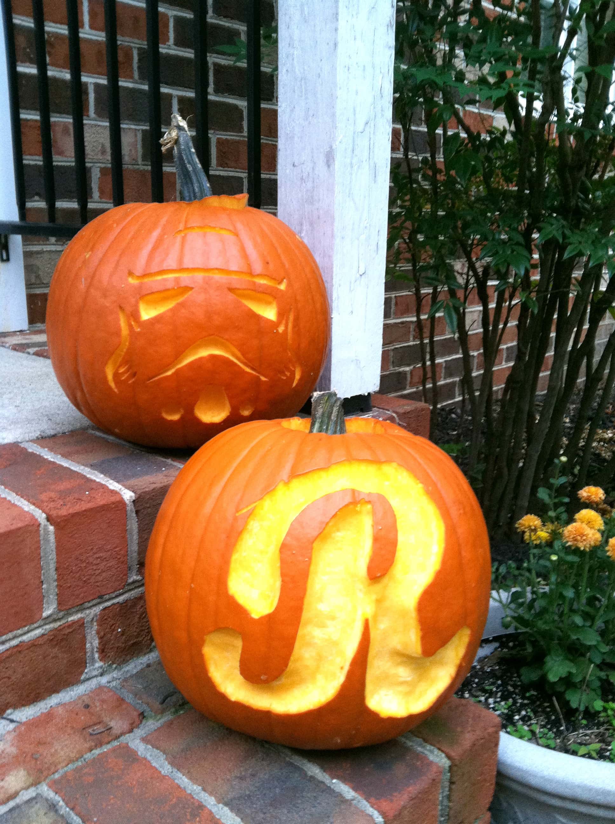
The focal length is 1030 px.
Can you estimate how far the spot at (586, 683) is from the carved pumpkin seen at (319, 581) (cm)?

44.9

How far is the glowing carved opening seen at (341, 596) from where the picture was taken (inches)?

34.7

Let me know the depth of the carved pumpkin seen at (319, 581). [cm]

88.4

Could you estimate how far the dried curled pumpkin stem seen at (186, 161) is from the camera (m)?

1.177

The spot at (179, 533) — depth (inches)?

36.4

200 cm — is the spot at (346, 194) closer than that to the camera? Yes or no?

yes

